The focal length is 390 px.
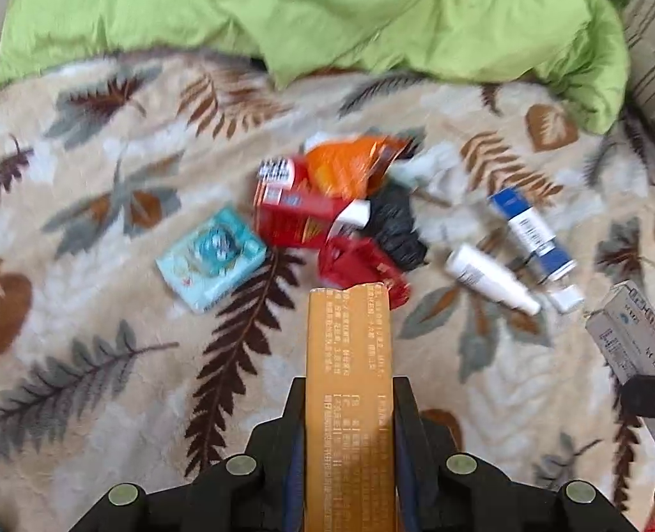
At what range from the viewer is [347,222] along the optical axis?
0.982 feet

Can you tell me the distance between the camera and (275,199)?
0.292 metres

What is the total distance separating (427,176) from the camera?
36.1 cm

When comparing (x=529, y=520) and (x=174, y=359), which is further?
(x=174, y=359)

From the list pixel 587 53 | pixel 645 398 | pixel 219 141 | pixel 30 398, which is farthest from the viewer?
pixel 587 53

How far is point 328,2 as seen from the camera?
40.3 centimetres

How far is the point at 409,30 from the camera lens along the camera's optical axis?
0.498 meters

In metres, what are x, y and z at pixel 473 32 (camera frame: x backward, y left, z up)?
(-0.499, -0.218, 0.364)

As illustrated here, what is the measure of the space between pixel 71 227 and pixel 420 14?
0.530 metres

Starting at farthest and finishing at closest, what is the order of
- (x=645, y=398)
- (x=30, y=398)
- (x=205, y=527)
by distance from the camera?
(x=30, y=398), (x=645, y=398), (x=205, y=527)

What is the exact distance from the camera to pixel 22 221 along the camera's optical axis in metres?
0.310

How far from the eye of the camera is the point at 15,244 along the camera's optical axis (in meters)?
0.294

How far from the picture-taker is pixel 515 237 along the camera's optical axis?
1.274 ft

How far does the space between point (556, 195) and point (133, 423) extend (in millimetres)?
515

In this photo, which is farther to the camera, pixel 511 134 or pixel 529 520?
pixel 511 134

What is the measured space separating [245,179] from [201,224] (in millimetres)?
66

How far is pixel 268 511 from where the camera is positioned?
0.220 feet

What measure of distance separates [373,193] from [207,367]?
0.200 metres

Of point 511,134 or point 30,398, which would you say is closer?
point 30,398

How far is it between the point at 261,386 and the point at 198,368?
4.8 cm

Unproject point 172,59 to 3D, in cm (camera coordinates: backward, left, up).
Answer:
(-44.2, 20.9, 27.5)

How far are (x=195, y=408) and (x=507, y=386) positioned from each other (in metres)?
0.251

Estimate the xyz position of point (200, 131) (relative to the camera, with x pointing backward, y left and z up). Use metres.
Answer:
(-0.396, 0.139, 0.146)
